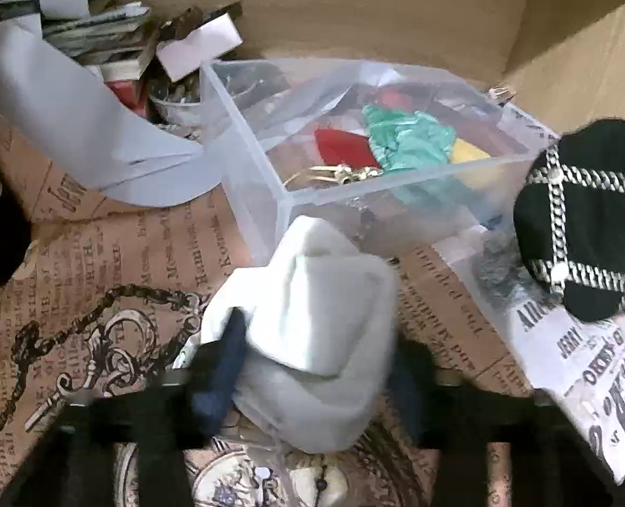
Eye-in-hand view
From the lens, the surface at column 482, row 399 is about 0.069 meters away.
The front-to-back separation from the surface at column 308, row 397 back to the surface at column 406, row 54 is 0.265 meters.
When the surface at column 100, row 372 and the surface at column 409, row 92 are compared by camera distance, the farther is the surface at column 409, row 92.
From the lens, the surface at column 77, row 299 is about 0.153 meters away.
The surface at column 404, row 315 appears at a camera distance of 0.179 meters.
